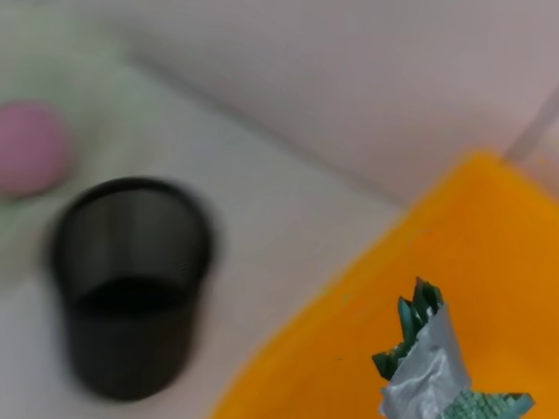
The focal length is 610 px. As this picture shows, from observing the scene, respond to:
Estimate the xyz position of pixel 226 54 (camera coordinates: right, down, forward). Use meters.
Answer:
(-0.038, -0.112, 0.448)

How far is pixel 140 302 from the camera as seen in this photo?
38.3 cm

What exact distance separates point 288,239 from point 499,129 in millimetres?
160

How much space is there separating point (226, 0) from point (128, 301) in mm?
207

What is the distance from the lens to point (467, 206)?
36.3 cm

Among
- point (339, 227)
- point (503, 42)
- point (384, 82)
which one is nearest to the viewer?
point (503, 42)

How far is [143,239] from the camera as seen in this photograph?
34.7 cm

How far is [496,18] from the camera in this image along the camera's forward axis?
34.3 cm

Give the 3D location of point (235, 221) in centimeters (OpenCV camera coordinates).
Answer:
(-3.2, 0.9, 44.8)

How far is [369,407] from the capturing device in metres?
0.377

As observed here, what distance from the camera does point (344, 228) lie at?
461 mm

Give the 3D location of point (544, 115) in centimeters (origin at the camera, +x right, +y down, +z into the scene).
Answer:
(15.9, -5.6, 37.2)

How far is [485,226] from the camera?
1.220 ft

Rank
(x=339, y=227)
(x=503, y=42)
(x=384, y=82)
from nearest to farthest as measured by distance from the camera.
(x=503, y=42)
(x=384, y=82)
(x=339, y=227)

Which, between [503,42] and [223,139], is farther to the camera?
[223,139]

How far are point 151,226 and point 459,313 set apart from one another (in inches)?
8.33

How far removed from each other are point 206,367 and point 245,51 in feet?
0.714

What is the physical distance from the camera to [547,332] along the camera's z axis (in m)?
0.394

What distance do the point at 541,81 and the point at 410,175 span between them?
0.118m

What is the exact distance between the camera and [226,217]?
44.9 centimetres

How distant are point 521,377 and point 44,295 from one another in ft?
1.016

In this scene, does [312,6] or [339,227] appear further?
[339,227]

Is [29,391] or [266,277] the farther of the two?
[266,277]
